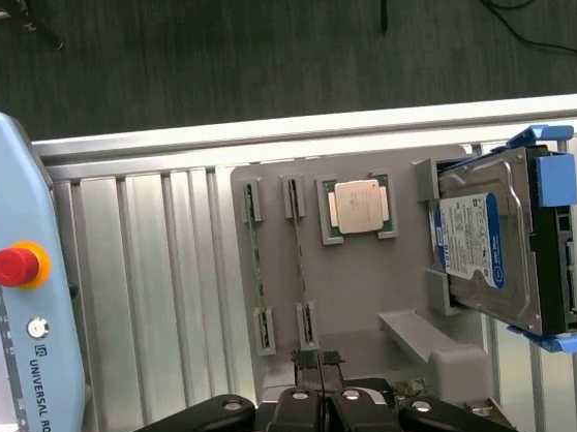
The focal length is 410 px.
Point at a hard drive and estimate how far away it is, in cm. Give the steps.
Location: (487, 246)
Endpoints: (501, 150), (506, 322)
Apparent span = √((506 − 501)² + (322 − 150)²) = 172 px
True span ≈ 10.3 cm
Distance = focal length × true span / apparent span = 410 × 10.3 / 172 = 24.6 cm
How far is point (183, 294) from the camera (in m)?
0.361
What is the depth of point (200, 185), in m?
0.360
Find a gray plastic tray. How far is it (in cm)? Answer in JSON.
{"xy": [378, 282], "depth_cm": 35.8}
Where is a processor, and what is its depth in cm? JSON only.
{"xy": [358, 206], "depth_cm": 34.2}
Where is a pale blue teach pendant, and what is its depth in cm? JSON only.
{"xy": [11, 190], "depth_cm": 31.1}
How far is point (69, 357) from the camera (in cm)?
31.5
